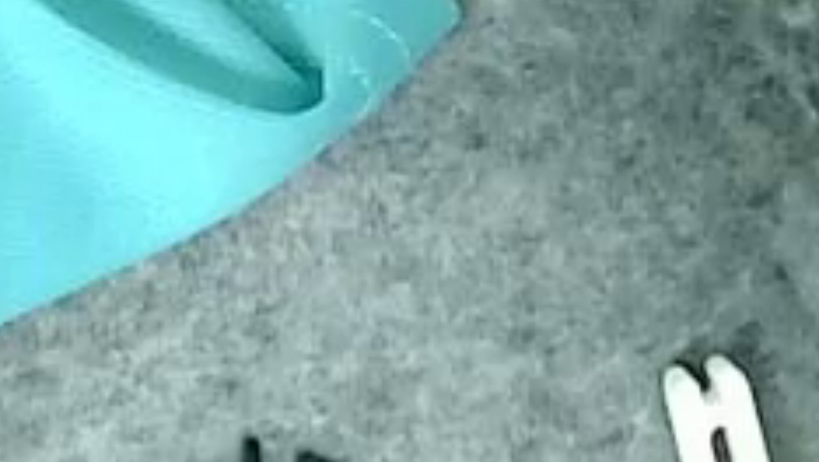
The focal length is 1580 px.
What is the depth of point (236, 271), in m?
0.190
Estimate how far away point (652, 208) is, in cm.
18.4
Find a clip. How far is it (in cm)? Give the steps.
Pixel: (719, 453)
Opposite edges: (681, 460), (766, 439)
Span in pixels = √((766 - 681)² + (460 - 439)²) = 88 px
Physical span ≈ 1.0 cm
Depth = focal length · physical span / span in pixels = 1580 · 1.0 / 88 = 18.0 cm
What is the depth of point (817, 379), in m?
0.185
